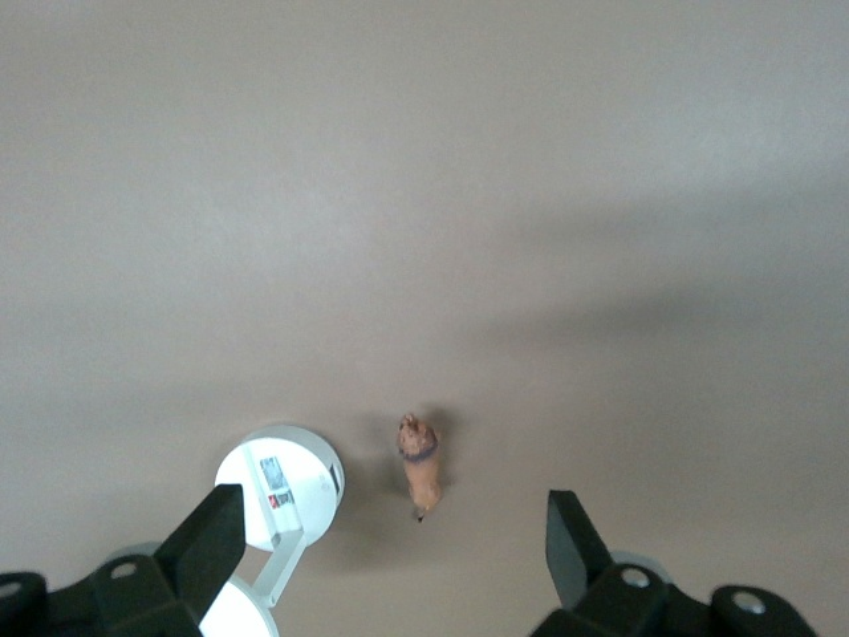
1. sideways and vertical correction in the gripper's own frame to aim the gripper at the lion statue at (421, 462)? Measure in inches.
0.1 to the right, then 3.1 down
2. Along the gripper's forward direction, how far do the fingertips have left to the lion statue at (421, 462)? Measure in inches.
10.4
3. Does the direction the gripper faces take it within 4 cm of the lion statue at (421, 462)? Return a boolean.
false
